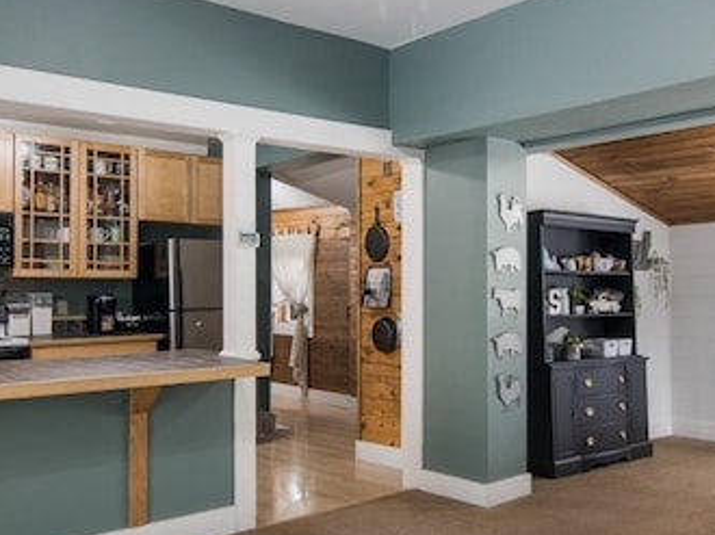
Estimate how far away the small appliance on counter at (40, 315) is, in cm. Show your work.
Edge pixels: (40, 291), (43, 338)
Actual size ~ 32.3 cm
Apparent size = sqrt((43 - 40)**2 + (338 - 291)**2) = 47 px
Focal length ~ 800 px
Depth = focal length * actual size / apparent size = 800 * 32.3 / 47 = 549.8 cm
